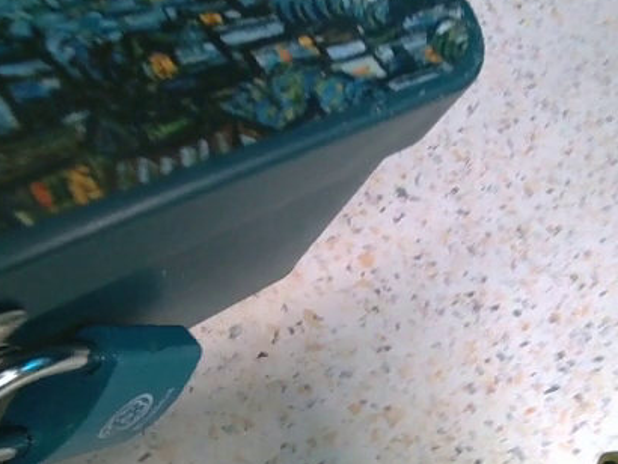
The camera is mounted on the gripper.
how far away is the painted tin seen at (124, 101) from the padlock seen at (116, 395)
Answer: Somewhere around 1.7 in.
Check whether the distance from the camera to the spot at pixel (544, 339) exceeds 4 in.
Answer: Yes.
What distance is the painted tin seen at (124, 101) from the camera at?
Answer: Around 2.3 in.
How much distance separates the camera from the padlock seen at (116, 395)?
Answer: The depth is 3.2 in.
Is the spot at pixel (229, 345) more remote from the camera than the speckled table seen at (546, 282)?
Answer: No.
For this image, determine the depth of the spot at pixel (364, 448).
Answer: The spot at pixel (364, 448) sits about 5.1 in away.
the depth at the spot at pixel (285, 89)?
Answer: About 2.7 in from the camera.
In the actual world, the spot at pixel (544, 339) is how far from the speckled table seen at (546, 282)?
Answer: About 0.8 in, straight-line.
